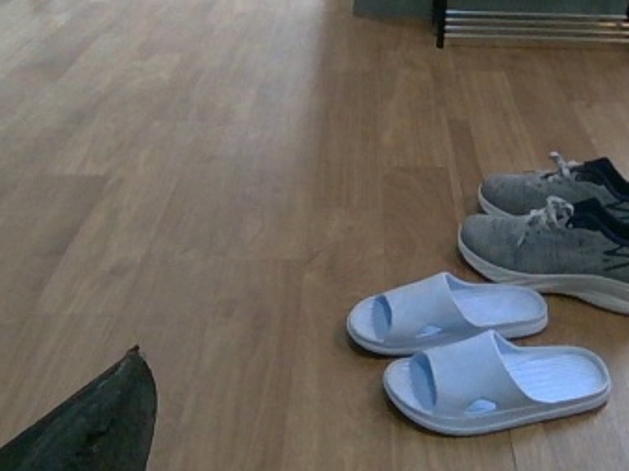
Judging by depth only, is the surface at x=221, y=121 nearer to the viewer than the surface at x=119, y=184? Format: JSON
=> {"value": false}
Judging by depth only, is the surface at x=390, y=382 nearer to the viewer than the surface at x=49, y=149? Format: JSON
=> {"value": true}
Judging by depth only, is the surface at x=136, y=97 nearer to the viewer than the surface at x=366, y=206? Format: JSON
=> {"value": false}
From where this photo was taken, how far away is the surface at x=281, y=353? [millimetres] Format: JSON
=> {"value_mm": 792}
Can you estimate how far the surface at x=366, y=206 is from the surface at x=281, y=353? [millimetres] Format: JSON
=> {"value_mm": 315}
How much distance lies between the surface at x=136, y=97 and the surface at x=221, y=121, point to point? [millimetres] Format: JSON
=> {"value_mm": 203}
